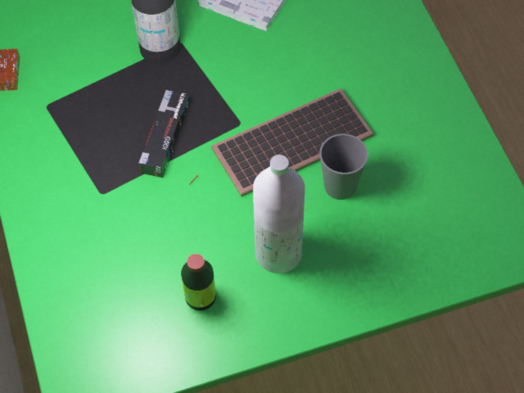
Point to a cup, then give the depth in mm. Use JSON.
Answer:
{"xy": [342, 160], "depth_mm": 1985}

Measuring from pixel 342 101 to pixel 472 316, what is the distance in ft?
3.159

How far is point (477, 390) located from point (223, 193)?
3.499 feet

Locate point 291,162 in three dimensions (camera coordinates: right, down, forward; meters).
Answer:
(0.057, -0.067, 2.012)

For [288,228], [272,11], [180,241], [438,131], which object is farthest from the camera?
[272,11]

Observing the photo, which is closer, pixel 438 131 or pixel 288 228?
pixel 288 228

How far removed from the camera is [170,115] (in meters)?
2.048

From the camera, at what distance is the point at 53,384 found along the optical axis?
1.795 metres

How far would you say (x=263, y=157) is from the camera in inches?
79.48

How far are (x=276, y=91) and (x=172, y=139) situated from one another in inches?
10.01

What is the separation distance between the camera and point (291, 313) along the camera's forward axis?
186.2 centimetres

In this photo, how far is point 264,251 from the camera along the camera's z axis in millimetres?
1848

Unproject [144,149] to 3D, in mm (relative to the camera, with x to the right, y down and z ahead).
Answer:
(-231, -92, 2005)

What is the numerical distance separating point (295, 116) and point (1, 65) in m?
0.624

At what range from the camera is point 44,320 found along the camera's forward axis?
185.9 cm

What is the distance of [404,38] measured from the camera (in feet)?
7.203

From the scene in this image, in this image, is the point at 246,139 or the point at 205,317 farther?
the point at 246,139

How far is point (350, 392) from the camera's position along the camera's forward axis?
267.7cm
